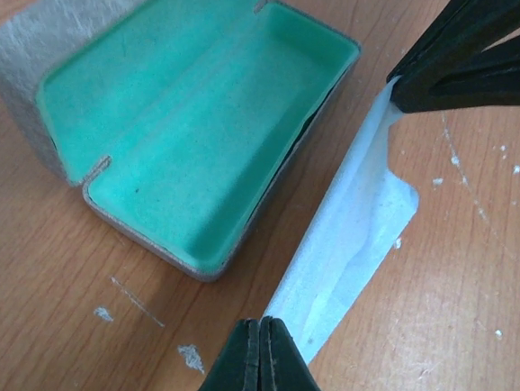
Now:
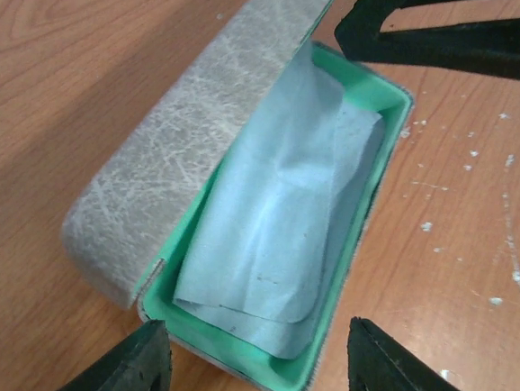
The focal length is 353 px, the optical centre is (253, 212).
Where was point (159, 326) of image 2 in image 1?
on the gripper
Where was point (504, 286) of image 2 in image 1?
[444, 169]
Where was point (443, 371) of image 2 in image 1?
[398, 240]
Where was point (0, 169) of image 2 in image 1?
out of view
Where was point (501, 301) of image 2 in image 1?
[442, 181]
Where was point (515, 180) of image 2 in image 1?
hidden
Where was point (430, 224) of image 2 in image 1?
hidden
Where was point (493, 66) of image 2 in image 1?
moved
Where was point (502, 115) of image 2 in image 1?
hidden
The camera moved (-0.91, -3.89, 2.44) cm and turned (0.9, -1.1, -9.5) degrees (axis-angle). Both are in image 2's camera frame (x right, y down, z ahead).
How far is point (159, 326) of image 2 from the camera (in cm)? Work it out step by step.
In image 1: it moves with the camera, so can't triangulate
Estimated depth ≈ 9.3 cm
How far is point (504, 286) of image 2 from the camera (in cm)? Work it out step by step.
In image 1: (444, 169)
Lens distortion: small
Corrected for the turn = (444, 169) rotated by (-0.9, 1.1, 9.5) degrees = (457, 207)
Disparity in y = 207 - 286 = -79 px
Pixels from centre = 207 - 212 = -5 px
Depth = (focal length · move down - pixels from centre · move ahead) / disparity = (353 · (-3.89) - (-5) · 2.44) / (-79) = (-1373.17 - (-12.2)) / (-79) = -1360.97 / (-79) = 17.2 cm
